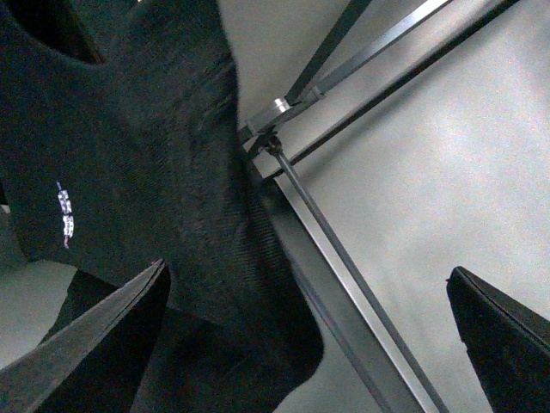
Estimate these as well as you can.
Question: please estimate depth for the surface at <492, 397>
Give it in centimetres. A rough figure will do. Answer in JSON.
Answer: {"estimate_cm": 8}

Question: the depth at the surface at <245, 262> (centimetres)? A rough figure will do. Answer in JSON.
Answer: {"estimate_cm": 8}

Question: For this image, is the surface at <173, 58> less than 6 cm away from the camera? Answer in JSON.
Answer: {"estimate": false}

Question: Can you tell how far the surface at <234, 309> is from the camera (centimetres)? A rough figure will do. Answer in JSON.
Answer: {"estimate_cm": 9}

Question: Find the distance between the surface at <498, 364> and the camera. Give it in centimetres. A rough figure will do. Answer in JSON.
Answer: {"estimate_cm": 8}

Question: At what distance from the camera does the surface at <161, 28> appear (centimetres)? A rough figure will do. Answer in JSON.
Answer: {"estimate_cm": 9}

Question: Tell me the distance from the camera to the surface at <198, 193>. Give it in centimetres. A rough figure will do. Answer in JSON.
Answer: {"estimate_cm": 9}

